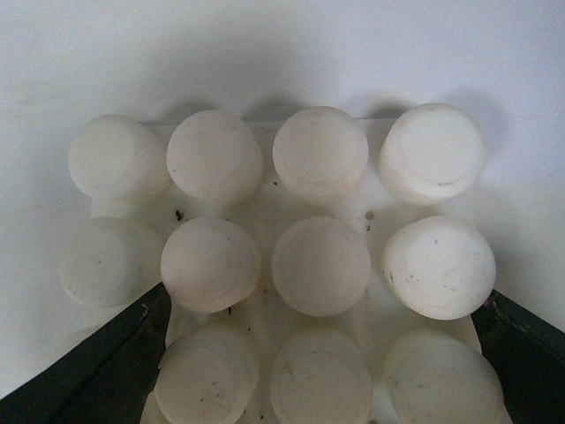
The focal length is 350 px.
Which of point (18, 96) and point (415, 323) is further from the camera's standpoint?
point (18, 96)

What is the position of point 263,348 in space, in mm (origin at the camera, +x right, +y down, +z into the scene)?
(-6, 39, 102)

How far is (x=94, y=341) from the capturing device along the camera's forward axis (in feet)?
0.24

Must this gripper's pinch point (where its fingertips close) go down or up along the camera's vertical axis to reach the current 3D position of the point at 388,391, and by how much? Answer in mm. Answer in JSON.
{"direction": "down", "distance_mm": 22}

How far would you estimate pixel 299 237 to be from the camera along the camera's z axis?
8.8 cm

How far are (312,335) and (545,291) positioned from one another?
68 mm

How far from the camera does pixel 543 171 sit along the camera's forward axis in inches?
4.07

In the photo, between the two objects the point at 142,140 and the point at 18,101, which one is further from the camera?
the point at 18,101

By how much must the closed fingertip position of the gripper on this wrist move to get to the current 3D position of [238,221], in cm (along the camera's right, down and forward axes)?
(-2.1, -2.1, 0.7)

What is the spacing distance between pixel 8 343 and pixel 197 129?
0.10 meters

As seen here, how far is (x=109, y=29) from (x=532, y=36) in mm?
140

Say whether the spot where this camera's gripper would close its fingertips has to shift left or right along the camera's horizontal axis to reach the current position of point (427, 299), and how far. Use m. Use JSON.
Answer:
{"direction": "right", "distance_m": 0.026}

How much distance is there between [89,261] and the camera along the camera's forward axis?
0.310 ft

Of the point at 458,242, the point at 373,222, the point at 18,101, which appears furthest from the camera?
the point at 18,101

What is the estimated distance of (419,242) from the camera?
83 mm

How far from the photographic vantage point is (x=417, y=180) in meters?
0.09

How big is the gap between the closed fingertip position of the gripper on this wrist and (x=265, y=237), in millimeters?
22

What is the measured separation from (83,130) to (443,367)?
0.11m

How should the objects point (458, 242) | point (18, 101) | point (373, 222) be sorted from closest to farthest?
point (458, 242), point (373, 222), point (18, 101)

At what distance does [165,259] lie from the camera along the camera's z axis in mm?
90

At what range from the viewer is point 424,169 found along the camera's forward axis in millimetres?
86

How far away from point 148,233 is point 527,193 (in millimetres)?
113

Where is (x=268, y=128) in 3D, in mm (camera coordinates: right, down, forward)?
(-4, -27, 110)

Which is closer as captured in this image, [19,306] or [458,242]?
[458,242]

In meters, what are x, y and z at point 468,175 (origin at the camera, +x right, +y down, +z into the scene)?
(0.045, -0.010, 0.085)

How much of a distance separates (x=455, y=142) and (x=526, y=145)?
0.04m

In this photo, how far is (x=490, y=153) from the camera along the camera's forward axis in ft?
0.35
